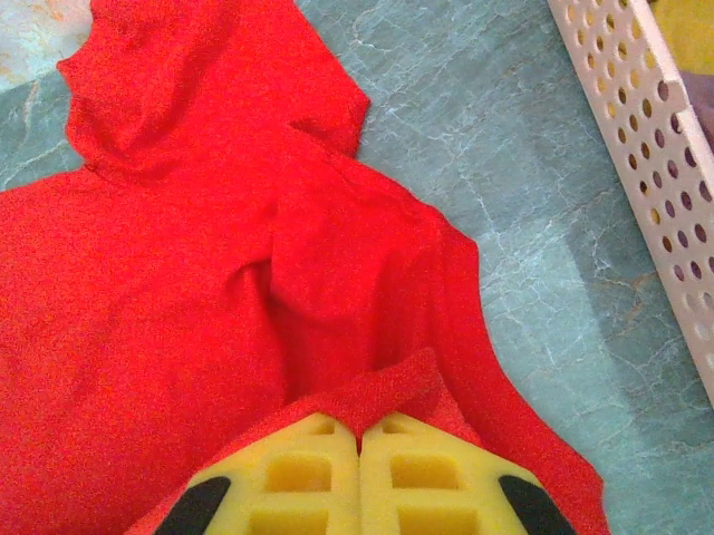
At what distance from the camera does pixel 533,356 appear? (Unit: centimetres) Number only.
23.6
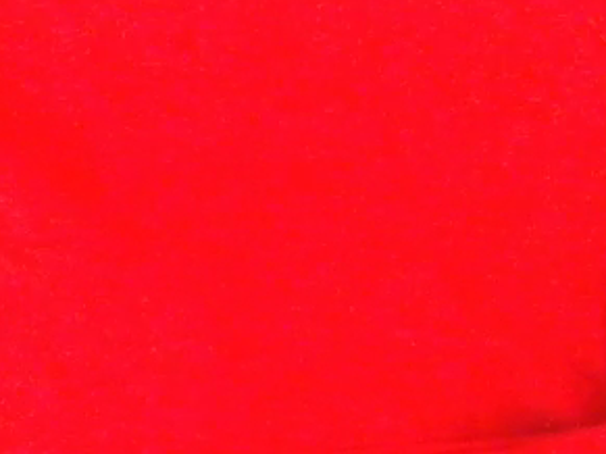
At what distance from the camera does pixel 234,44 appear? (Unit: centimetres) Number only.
21.1
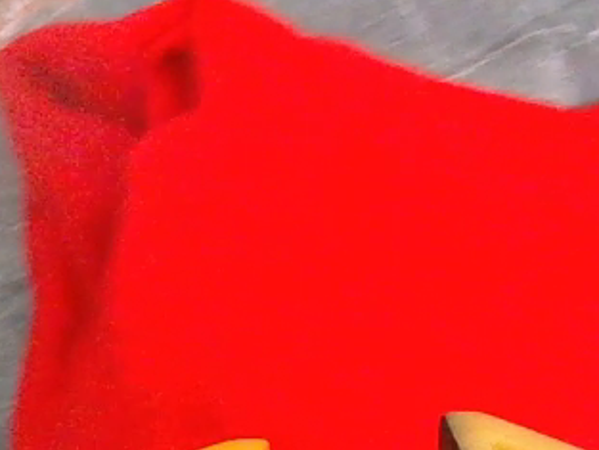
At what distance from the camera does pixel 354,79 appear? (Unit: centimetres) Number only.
14.3
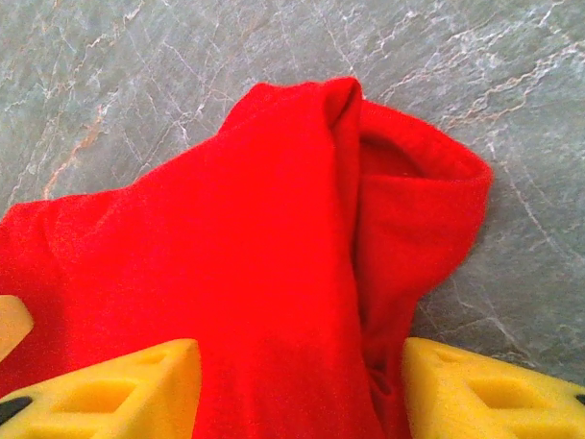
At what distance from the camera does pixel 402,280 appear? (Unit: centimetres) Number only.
10.1
